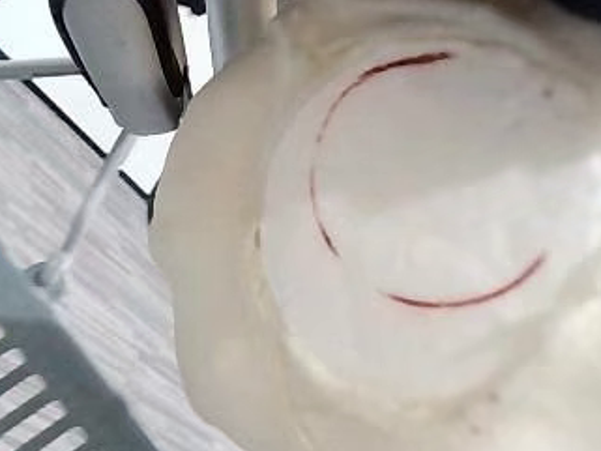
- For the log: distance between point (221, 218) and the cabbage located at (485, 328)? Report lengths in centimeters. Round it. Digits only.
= 3
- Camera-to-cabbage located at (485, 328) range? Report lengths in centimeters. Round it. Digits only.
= 6
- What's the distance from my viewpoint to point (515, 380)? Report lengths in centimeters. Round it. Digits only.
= 6
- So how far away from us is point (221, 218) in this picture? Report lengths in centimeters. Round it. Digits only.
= 7
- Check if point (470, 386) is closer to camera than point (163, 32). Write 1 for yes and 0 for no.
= 1
